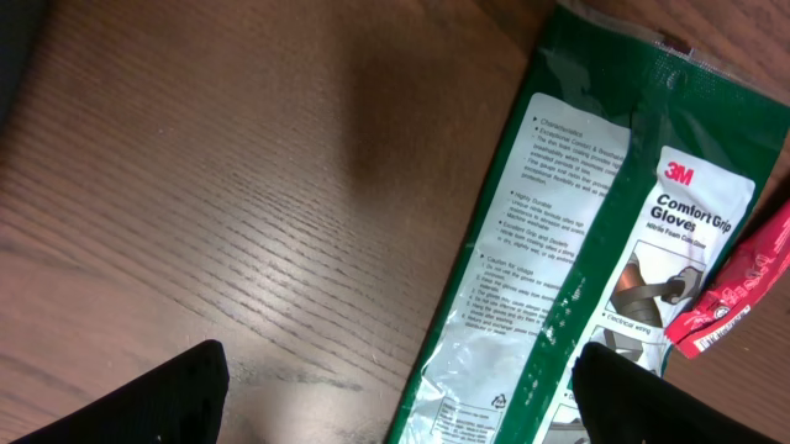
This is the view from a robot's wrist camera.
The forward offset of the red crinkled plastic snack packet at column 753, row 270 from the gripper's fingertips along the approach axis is 10.0 cm.
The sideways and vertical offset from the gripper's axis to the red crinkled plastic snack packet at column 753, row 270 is 18.1 cm right and 3.9 cm down.
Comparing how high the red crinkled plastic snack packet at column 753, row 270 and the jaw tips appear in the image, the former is higher.
